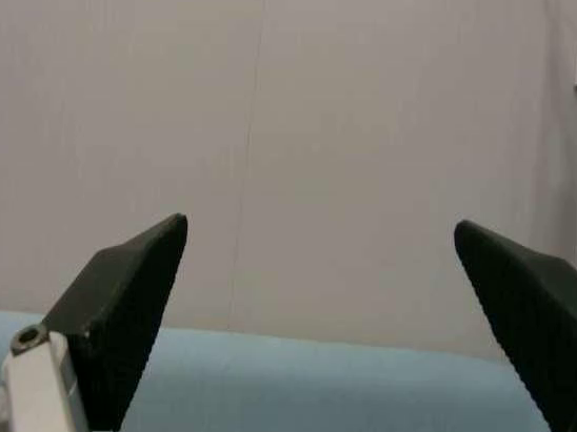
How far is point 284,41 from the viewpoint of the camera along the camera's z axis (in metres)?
0.68

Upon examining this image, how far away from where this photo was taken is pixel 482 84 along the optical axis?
80.0 cm

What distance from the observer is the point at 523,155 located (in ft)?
2.70

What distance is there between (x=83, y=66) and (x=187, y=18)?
19.3cm

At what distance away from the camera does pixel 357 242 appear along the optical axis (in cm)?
70.3

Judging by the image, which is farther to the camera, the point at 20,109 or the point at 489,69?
the point at 489,69

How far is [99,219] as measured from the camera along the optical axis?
0.60 metres

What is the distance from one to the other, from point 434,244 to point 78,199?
2.316 feet

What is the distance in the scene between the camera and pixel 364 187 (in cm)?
71.2

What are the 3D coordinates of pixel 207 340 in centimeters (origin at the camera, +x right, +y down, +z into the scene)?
(-12.3, 14.2, 51.7)

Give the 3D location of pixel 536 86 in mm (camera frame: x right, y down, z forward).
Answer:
(616, -241, 843)

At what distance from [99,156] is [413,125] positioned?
62.5 cm

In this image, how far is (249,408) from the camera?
1.623 feet

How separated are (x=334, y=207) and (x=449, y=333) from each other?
0.34m

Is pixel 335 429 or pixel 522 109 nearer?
pixel 335 429

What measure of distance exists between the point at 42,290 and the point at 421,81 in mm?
802

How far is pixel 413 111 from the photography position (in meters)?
0.75

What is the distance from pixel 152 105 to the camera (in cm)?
62.5

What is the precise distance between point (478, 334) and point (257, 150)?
1.935 feet

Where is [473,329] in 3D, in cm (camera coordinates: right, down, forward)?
(42.2, 19.5, 76.6)
